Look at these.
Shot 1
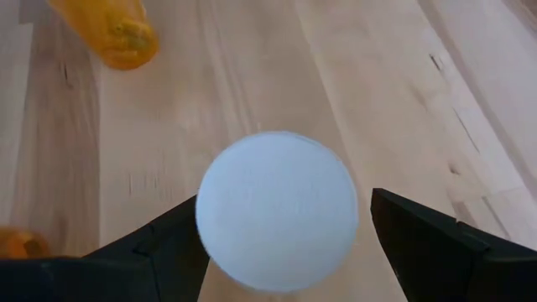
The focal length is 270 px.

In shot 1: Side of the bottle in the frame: left.
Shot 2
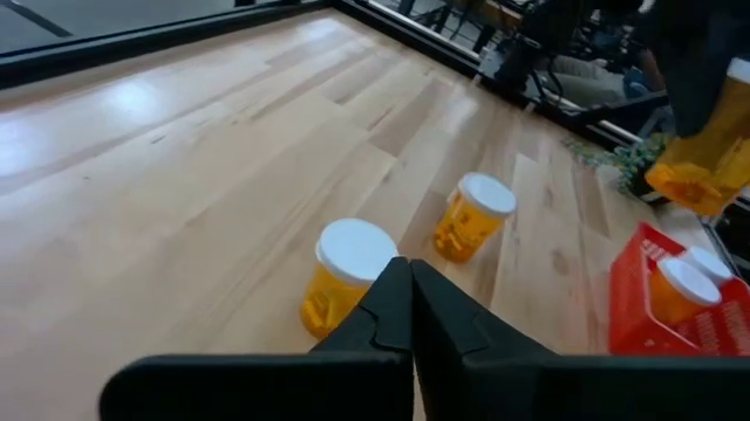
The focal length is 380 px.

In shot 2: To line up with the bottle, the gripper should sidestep right.
